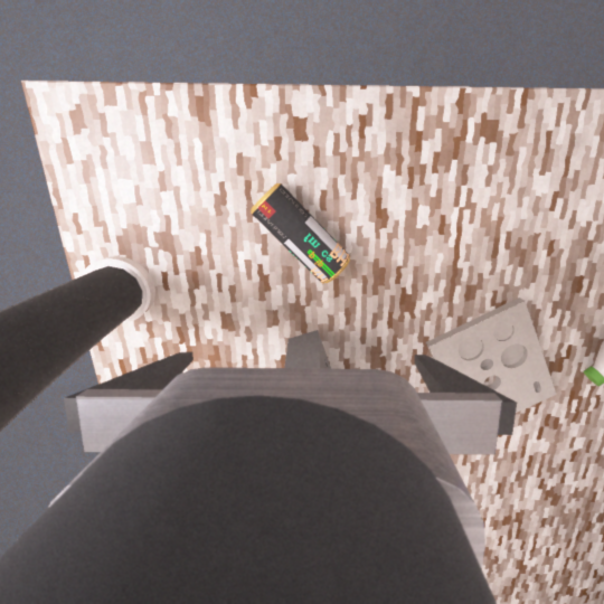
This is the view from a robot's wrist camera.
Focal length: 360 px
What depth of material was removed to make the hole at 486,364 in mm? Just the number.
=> 12
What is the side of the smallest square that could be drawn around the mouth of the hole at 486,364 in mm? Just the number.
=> 21
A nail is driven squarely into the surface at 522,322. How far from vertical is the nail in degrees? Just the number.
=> 0
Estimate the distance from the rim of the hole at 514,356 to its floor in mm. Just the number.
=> 11
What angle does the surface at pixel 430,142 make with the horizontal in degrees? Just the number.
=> 0
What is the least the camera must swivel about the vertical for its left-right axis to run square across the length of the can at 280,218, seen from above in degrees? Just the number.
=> 48
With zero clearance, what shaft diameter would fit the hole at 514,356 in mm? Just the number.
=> 43
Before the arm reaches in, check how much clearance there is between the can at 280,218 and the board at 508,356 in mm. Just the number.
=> 187
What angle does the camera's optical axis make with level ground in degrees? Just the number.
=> 71
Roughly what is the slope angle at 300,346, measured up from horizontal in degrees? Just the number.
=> 90
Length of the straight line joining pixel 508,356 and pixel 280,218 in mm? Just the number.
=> 415
